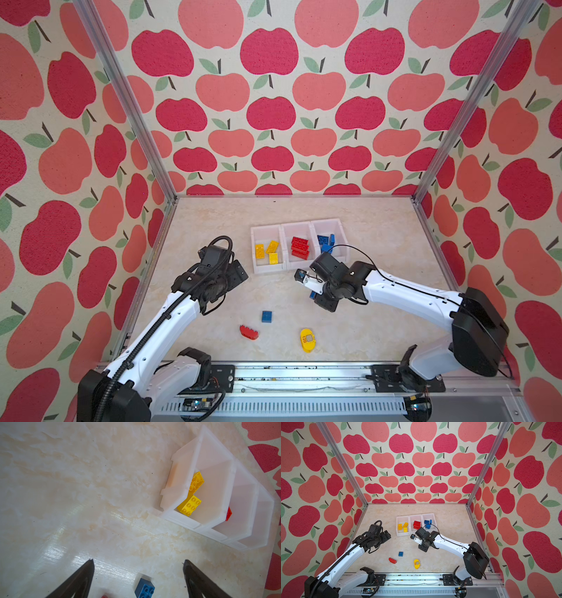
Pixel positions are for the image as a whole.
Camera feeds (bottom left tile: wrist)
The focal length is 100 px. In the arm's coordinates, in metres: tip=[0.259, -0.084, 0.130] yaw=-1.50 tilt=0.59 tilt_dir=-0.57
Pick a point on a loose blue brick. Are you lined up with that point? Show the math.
Loose blue brick: at (144, 590)
Spot straight below the gripper: (116, 534)
Error right in the picture ≈ 0.056 m
Error up in the picture ≈ -0.113 m
Picture right, in the arm's axes = (cos(yaw), sin(yaw)) = (cos(-1.50), sin(-1.50)) = (0.071, -0.997)
Picture up, in the arm's axes = (-sin(yaw), cos(yaw)) = (0.997, 0.071)
Move = error right × picture right + error up × picture up = 0.056 × (0.071, -0.997) + (-0.113) × (0.997, 0.071) = (-0.109, -0.064) m
New position = tip + move = (0.259, -0.084) + (-0.109, -0.064) = (0.150, -0.148) m
Length of the move = √((-0.109)² + (-0.064)²) = 0.126 m
Lined up (within 0.02 m)? 0.126 ≥ 0.02, so no
